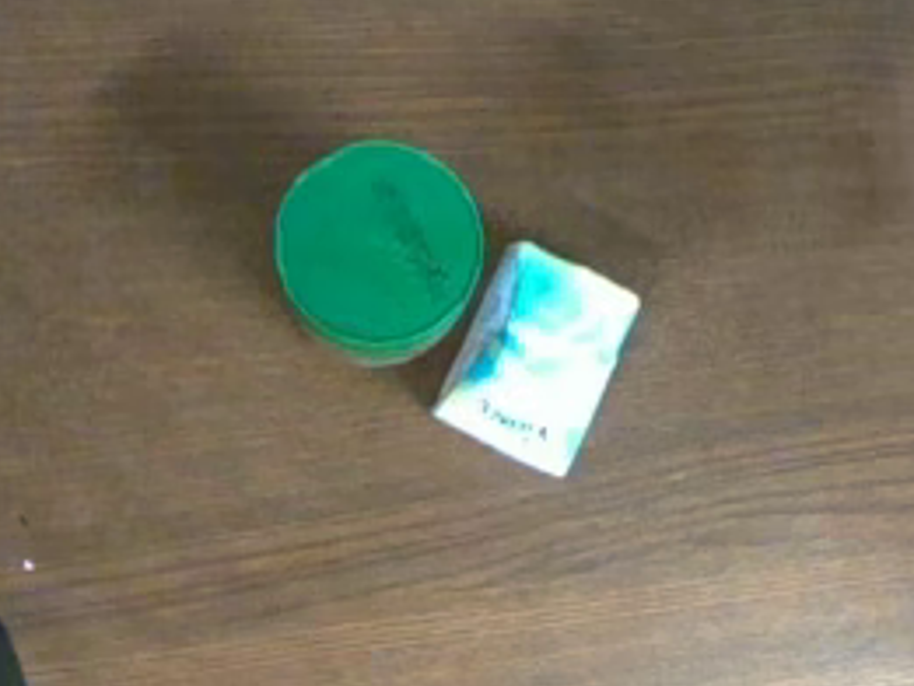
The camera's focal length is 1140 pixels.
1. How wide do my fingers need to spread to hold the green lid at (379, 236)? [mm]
around 64 millimetres
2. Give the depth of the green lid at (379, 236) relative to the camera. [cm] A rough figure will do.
around 36 centimetres
